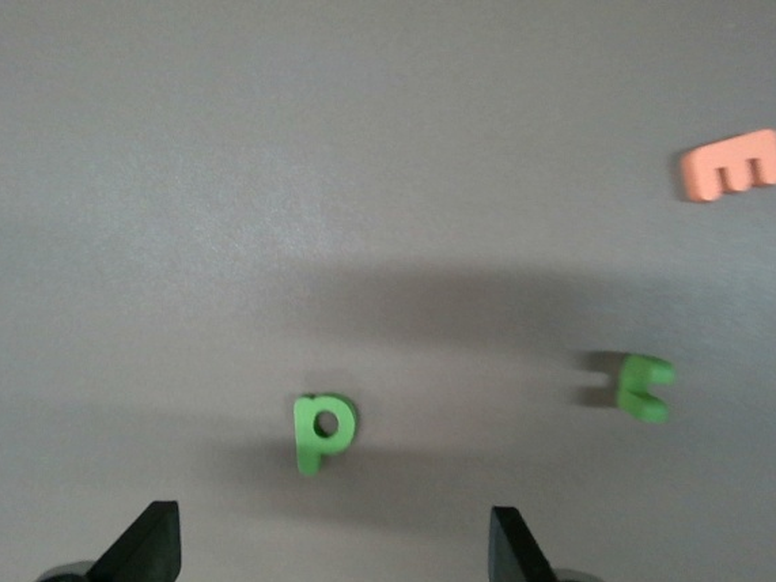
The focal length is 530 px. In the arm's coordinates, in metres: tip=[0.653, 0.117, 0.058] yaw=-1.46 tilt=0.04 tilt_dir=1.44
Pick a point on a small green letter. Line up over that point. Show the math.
Small green letter: at (314, 442)
Where the gripper would land: (350, 464)
Gap right in the picture ≈ -0.015 m
Gap up in the picture ≈ 0.013 m
Picture right, in the arm's axes = (cos(yaw), sin(yaw)) = (cos(-1.46), sin(-1.46)) = (0.111, -0.994)
Picture up, in the arm's axes = (-sin(yaw), cos(yaw)) = (0.994, 0.111)
Move = gap right × picture right + gap up × picture up = -0.015 × (0.111, -0.994) + 0.013 × (0.994, 0.111) = (0.011, 0.016) m
New position = tip + move = (0.653, 0.117) + (0.011, 0.016) = (0.664, 0.133) m
Distance to move = √(0.011² + 0.016²) = 0.019 m
Already lined up (within 0.02 m)? 0.019 < 0.02, so yes
